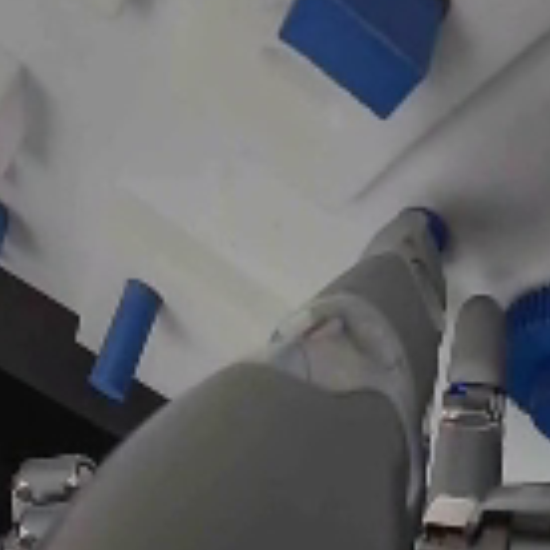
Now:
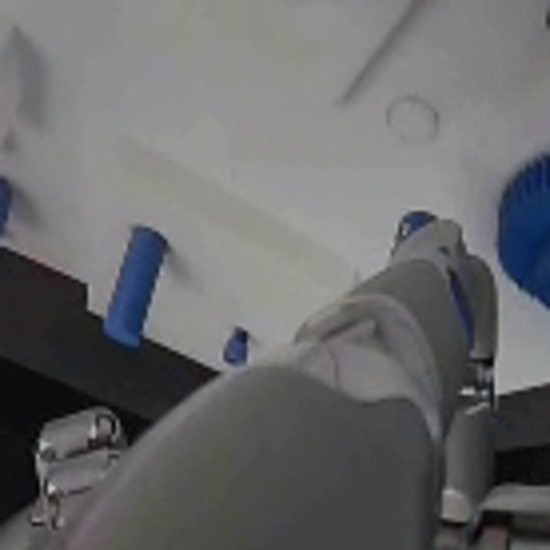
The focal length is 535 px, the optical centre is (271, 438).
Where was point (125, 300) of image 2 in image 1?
[116, 349]
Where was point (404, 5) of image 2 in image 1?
[426, 124]
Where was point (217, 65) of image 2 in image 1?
[226, 144]
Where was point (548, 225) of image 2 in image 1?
[549, 355]
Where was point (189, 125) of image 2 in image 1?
[193, 194]
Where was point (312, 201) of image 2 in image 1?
[312, 287]
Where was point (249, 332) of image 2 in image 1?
hidden
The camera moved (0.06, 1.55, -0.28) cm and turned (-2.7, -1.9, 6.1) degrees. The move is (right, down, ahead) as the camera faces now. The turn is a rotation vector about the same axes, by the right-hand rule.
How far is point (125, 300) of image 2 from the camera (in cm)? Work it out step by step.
Same point in image 1: (116, 349)
Lens distortion: too large to triangulate
Estimated depth ~ 20.2 cm
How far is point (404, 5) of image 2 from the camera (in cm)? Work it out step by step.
Same point in image 1: (426, 124)
Lens distortion: too large to triangulate
Estimated depth ~ 9.9 cm
